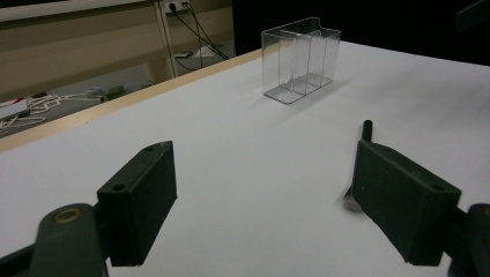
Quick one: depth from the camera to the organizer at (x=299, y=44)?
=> About 0.367 metres
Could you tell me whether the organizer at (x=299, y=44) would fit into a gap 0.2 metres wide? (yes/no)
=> Yes
